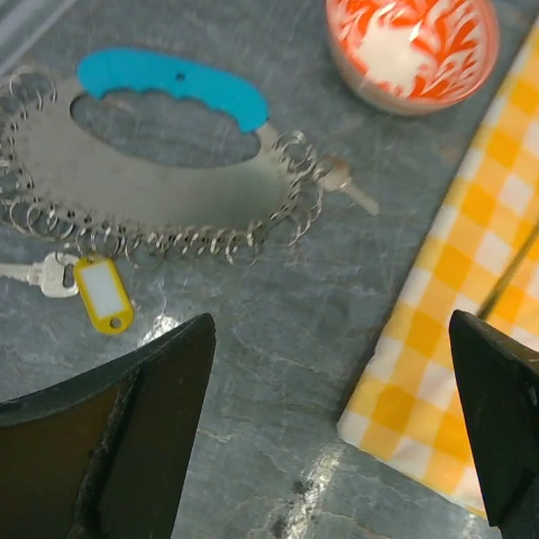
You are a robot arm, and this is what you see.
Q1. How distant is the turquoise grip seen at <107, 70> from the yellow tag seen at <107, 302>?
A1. Straight line: 14.6 centimetres.

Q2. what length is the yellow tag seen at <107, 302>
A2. Maybe 4.6 centimetres.

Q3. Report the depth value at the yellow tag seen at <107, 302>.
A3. I'd estimate 25.2 centimetres.

